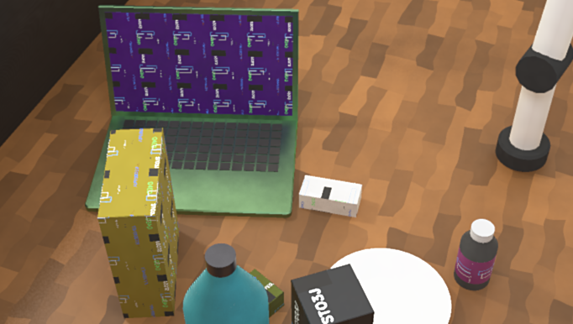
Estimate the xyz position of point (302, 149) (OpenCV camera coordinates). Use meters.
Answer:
(0.025, -0.020, 1.352)

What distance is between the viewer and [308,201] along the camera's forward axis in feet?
4.09

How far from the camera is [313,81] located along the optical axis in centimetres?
147.5

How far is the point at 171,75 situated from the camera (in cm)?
135.5

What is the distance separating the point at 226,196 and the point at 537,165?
48.7 centimetres

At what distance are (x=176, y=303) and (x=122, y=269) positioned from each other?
0.402 ft

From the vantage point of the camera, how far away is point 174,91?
137.0 centimetres

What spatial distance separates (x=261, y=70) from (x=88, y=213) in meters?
0.35

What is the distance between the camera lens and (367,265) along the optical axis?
1.17 m

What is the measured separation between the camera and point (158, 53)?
133.8 cm

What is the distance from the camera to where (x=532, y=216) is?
4.077ft

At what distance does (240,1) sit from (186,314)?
942mm

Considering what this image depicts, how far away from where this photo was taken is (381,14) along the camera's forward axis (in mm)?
1618

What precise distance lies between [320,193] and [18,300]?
45.3 cm

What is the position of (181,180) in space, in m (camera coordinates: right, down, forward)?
(-0.163, 0.029, 1.289)

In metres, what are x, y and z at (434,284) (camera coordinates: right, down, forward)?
(0.203, 0.167, 1.137)

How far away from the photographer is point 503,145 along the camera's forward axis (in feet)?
4.28
